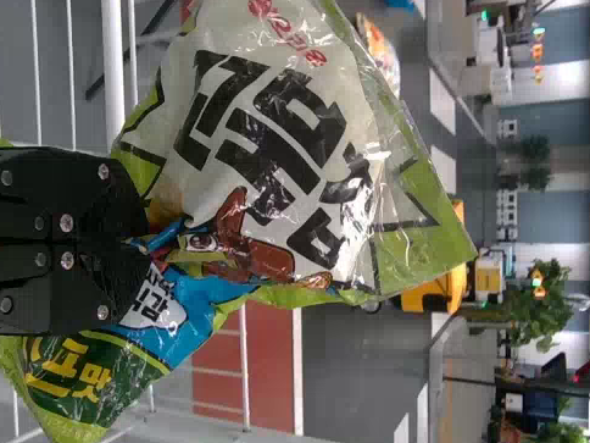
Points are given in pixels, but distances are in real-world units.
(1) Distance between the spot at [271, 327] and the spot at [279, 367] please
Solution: 0.25 metres
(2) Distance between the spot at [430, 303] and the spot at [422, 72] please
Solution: 3.16 metres
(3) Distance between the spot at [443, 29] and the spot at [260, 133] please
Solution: 5.99 metres
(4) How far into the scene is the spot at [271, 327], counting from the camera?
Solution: 2.45 metres
